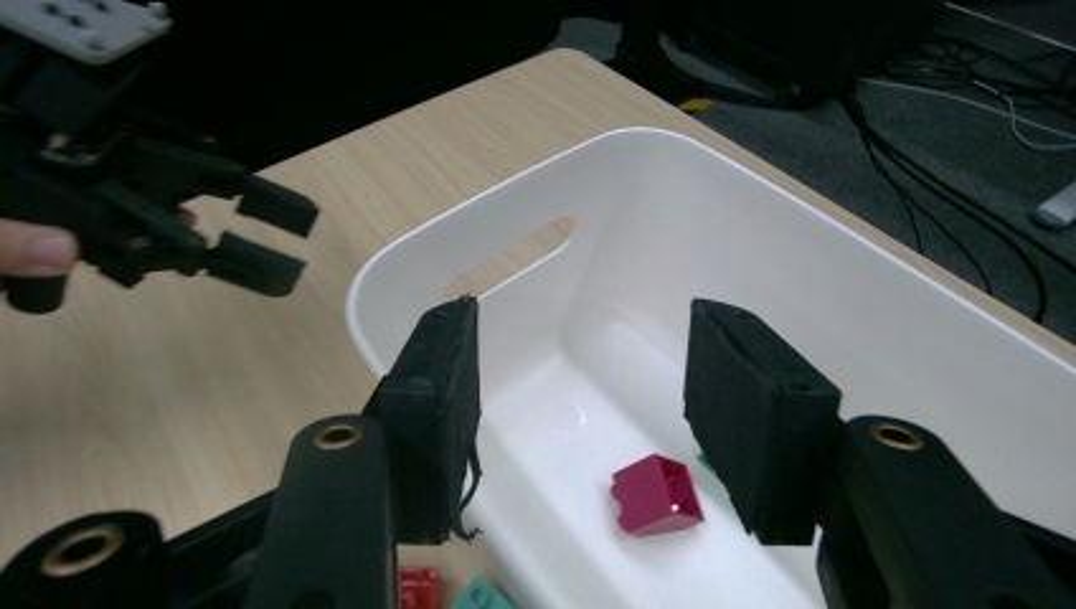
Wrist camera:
Compared to 2 cm, is the dark red brick wider? Write 1 for yes and 0 for no.
Answer: 1
Depth estimate for the dark red brick, please. In centimetres, please. Leave out the unit.
Answer: 27.4
